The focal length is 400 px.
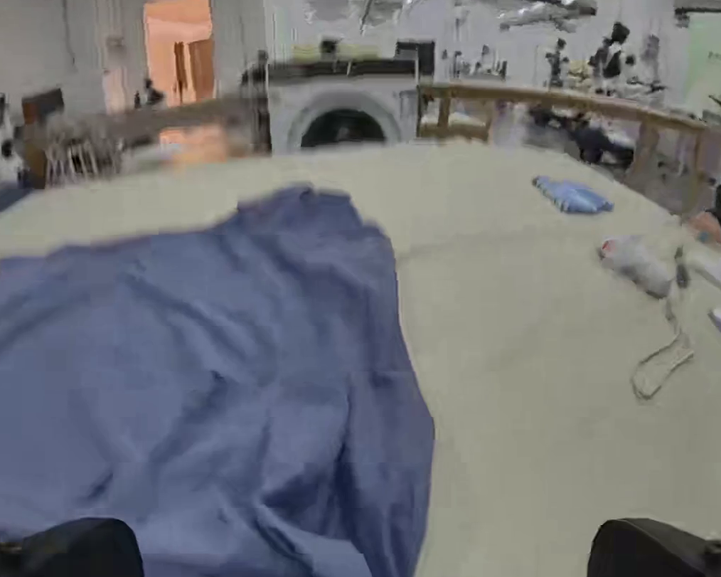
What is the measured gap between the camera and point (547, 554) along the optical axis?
0.561 ft

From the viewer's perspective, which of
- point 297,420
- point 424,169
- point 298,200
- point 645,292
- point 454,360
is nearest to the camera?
point 297,420

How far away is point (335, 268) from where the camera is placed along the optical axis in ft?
1.306

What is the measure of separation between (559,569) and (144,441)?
0.886 ft

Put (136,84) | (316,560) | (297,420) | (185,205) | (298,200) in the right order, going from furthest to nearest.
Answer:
(136,84) → (185,205) → (298,200) → (297,420) → (316,560)

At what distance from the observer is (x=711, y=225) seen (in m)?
0.572

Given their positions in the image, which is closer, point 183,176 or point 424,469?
point 424,469

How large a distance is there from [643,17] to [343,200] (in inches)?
272.82

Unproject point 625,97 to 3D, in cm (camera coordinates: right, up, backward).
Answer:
(263.7, 199.2, -324.3)

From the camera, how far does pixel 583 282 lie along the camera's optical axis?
419 millimetres

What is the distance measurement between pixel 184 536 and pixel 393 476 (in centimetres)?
12.0

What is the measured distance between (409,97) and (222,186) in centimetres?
97.7

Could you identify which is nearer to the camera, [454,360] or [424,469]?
[424,469]

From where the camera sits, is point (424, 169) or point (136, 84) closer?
point (424, 169)

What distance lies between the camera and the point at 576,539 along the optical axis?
176mm

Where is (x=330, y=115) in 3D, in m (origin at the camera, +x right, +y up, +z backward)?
(-0.119, 0.688, -1.521)

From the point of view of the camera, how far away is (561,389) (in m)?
0.279

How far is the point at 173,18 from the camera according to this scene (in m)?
4.985

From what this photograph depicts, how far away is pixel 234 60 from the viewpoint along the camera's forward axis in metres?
5.459

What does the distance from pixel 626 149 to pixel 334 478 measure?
4597 millimetres

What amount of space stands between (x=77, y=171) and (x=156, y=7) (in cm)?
325.1

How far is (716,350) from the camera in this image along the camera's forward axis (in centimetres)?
30.1

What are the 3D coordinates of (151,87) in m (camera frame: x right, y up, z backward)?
(-1.929, 1.903, -3.175)
